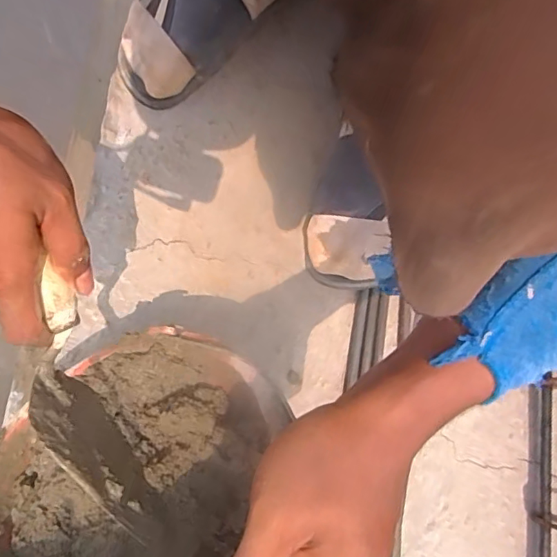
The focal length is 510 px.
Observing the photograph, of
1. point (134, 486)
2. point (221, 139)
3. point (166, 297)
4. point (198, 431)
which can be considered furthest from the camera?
point (221, 139)

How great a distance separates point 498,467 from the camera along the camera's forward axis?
525 millimetres

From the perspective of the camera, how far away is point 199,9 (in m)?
0.557

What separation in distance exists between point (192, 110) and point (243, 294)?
220 millimetres

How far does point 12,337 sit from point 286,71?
1.487 ft

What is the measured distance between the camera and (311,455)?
23.8cm

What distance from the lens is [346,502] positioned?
0.229m

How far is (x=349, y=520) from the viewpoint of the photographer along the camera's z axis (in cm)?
22.7

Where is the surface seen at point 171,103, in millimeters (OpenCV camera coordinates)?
(-124, -197, 582)

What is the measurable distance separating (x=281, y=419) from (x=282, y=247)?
0.271 m

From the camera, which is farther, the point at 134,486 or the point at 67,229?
the point at 134,486

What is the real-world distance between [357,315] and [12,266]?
0.361m

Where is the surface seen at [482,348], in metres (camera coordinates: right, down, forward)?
(0.099, 0.036, 0.268)

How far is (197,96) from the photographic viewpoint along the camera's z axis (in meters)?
0.588

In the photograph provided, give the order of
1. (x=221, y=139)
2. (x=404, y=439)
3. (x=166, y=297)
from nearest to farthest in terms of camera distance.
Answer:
1. (x=404, y=439)
2. (x=166, y=297)
3. (x=221, y=139)

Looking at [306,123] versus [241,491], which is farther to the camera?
[306,123]

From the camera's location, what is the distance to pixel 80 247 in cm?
29.0

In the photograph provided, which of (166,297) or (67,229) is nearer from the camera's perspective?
(67,229)

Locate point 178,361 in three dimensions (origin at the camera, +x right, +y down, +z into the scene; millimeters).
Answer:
(-81, 66, 395)

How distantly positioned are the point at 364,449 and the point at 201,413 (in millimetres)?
156

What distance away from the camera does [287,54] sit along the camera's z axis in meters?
0.613

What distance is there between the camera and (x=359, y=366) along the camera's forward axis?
0.519m

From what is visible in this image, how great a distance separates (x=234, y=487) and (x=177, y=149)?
0.368m
